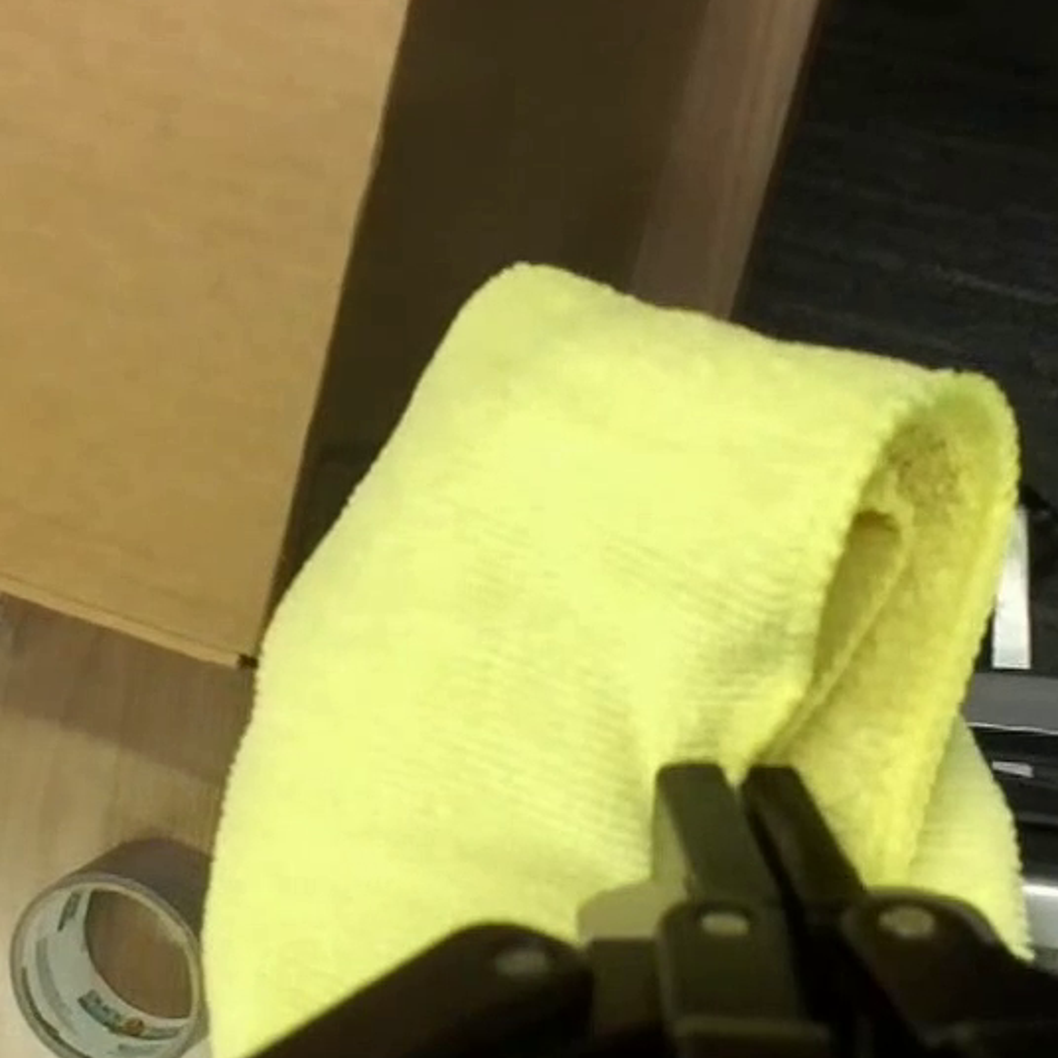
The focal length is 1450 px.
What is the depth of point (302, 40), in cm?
26.5
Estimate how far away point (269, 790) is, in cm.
18.6
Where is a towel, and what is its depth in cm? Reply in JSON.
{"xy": [654, 571], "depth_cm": 16.2}
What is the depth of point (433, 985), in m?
0.116
